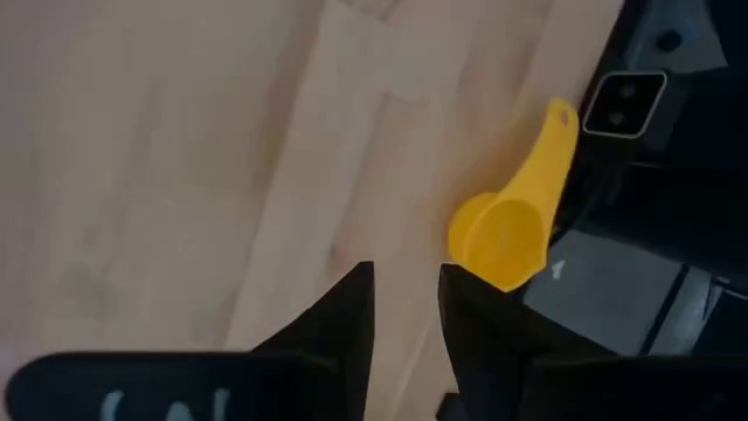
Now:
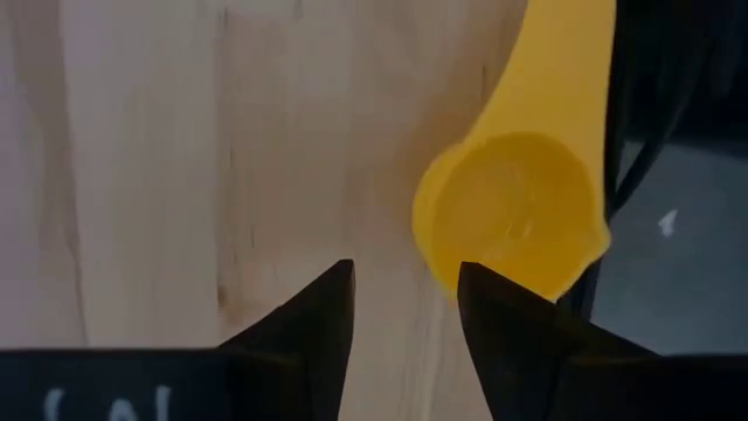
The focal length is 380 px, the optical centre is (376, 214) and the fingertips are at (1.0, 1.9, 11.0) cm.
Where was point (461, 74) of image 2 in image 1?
[499, 149]
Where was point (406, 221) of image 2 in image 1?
[444, 226]
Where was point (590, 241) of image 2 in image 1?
[537, 261]
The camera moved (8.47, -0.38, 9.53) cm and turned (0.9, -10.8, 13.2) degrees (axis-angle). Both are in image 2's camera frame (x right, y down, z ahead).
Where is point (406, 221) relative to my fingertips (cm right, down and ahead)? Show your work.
Same point in image 1: (444, 226)
Lens distortion: small
With the camera's turn undone = (444, 226) rotated by (-0.9, 10.8, -13.2) degrees = (523, 208)
Parallax in x = 523 - 406 = 117 px
Pixels from centre = 523 - 376 = 147 px
Depth = (focal length * move right - pixels from centre * move ahead) / parallax = (380 * 8.47 - 147 * 9.53) / 117 = (3218.6 - 1400.91) / 117 = 1817.69 / 117 = 15.5 cm
Right of the camera = (x - centre x) * depth / focal length = (406 - 376) * 15.5 / 380 = 1.2 cm
Down from the camera = (y - centre y) * depth / focal length = (221 - 214) * 15.5 / 380 = 0.3 cm
Offset = (right, down, depth) - fingertips = (1.2, 0.3, 15.5) - (1.0, 1.9, 11.0) = (0.2, -1.6, 4.5) cm
Between the fingers? no
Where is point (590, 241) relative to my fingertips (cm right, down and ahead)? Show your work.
Same point in image 1: (537, 261)
Lens distortion: small
With the camera's turn undone = (537, 261) rotated by (-0.9, 10.8, -13.2) degrees = (638, 221)
Parallax in x = 638 - 590 = 48 px
Pixels from centre = 638 - 376 = 262 px
Depth = (focal length * move right - pixels from centre * move ahead) / parallax = (380 * 8.47 - 262 * 9.53) / 48 = (3218.6 - 2496.86) / 48 = 721.74 / 48 = 15.0 cm
Right of the camera = (x - centre x) * depth / focal length = (590 - 376) * 15.0 / 380 = 8.4 cm
Down from the camera = (y - centre y) * depth / focal length = (241 - 214) * 15.0 / 380 = 1.1 cm
Offset = (right, down, depth) - fingertips = (8.4, 1.1, 15.0) - (1.0, 1.9, 11.0) = (7.4, -0.8, 4.0) cm
Between the fingers? no
